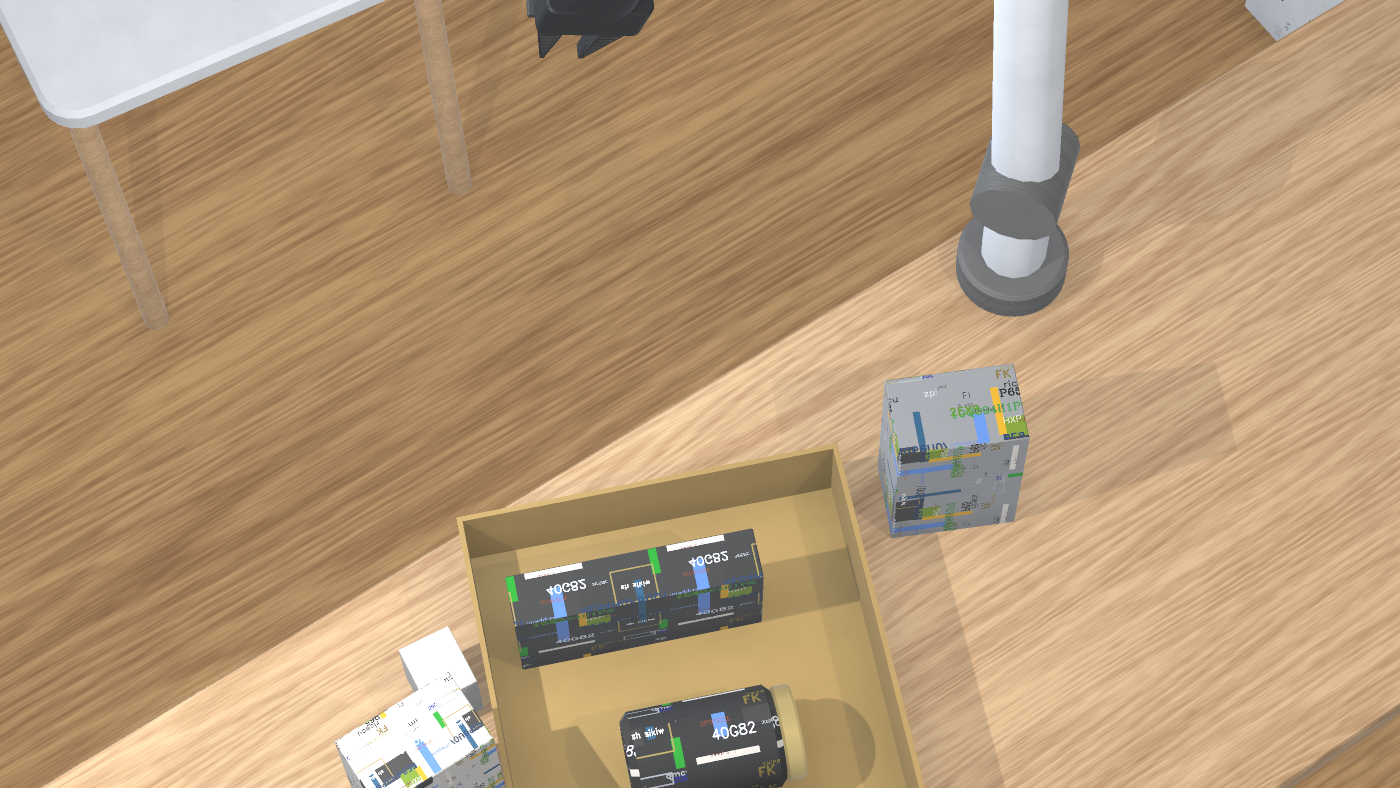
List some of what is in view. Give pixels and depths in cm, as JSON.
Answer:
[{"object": "jar", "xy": [716, 741], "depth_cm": 219.6}]

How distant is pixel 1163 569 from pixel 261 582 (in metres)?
1.226

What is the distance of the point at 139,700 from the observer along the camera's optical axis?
10.401 ft

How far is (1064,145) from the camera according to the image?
230.9 cm

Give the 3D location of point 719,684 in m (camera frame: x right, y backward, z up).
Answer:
(0.015, -2.298, -0.224)

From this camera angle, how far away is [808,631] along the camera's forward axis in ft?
7.601

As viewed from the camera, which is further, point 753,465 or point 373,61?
point 373,61

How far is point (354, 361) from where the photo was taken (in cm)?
334.9

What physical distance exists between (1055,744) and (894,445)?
0.864 feet

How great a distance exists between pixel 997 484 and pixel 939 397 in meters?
0.097

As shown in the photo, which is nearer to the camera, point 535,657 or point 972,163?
point 535,657

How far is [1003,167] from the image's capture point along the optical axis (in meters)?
2.280

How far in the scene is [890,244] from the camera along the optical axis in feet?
11.171

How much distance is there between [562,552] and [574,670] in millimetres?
100

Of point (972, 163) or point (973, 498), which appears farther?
point (972, 163)

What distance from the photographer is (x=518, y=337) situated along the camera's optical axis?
335.9cm

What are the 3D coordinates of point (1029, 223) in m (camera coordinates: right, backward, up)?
(0.256, -2.312, 0.132)

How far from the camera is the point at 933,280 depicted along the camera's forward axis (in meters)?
2.459
